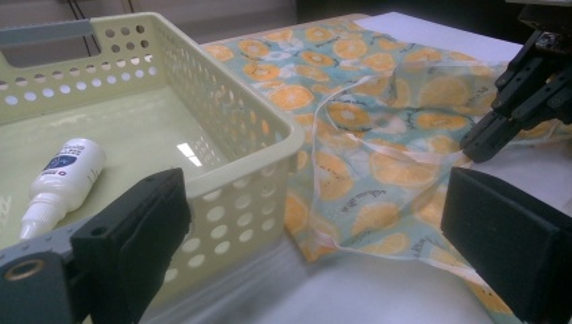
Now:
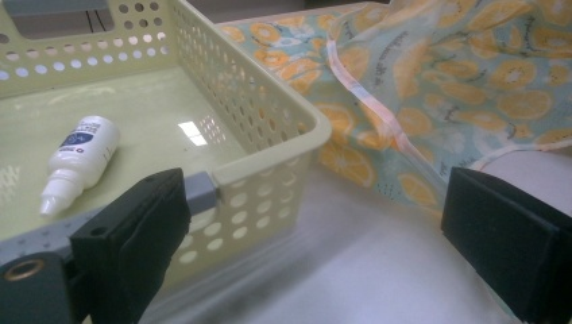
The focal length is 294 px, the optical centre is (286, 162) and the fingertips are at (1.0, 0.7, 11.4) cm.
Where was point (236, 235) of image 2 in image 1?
[218, 250]
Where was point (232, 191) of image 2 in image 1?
[207, 204]
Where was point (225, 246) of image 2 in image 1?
[208, 262]
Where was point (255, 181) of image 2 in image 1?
[231, 193]
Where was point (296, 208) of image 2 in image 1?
[280, 220]
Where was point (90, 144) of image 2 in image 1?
[73, 166]
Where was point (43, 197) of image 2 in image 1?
[24, 222]
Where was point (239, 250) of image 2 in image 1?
[223, 266]
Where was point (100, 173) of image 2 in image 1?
[84, 195]
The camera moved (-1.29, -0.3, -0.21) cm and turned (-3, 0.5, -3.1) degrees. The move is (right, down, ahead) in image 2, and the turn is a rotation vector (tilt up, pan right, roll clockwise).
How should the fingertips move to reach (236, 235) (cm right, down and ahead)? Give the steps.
In image 1: (218, 250)
Lens distortion: small
Corrected for the turn = (218, 250) rotated by (3, -0.5, 3.1) degrees = (212, 230)
Shift in x = 212 − 236 = -24 px
Pixels from centre = 212 − 286 = -74 px
Depth = (focal length × move right − pixels from centre × move ahead) ÷ shift = (294 × (-1.29) − (-74) × (-0.21)) ÷ (-24) = (-379.26 − 15.54) ÷ (-24) = -394.8 ÷ (-24) = 16.4 cm
Right of the camera = (x − centre x) × depth ÷ focal length = (236 − 286) × 16.4 ÷ 294 = -2.8 cm
Down from the camera = (y − centre y) × depth ÷ focal length = (235 − 162) × 16.4 ÷ 294 = 4.1 cm
From the fingertips = (right, down, depth) − fingertips = (-2.8, 4.1, 16.4) − (1.0, 0.7, 11.4) = (-3.8, 3.4, 5.0) cm
Would closing now pinch that exact spot? no
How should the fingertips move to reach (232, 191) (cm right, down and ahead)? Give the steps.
In image 1: (207, 204)
Lens distortion: small
Corrected for the turn = (207, 204) rotated by (3, -0.5, 3.1) degrees = (203, 184)
Shift in x = 203 − 232 = -29 px
Pixels from centre = 203 − 286 = -83 px
Depth = (focal length × move right − pixels from centre × move ahead) ÷ shift = (294 × (-1.29) − (-83) × (-0.21)) ÷ (-29) = (-379.26 − 17.43) ÷ (-29) = -396.69 ÷ (-29) = 13.7 cm
Right of the camera = (x − centre x) × depth ÷ focal length = (232 − 286) × 13.7 ÷ 294 = -2.5 cm
Down from the camera = (y − centre y) × depth ÷ focal length = (191 − 162) × 13.7 ÷ 294 = 1.4 cm
From the fingertips = (right, down, depth) − fingertips = (-2.5, 1.4, 13.7) − (1.0, 0.7, 11.4) = (-3.5, 0.7, 2.3) cm
Would closing now pinch that exact spot? no
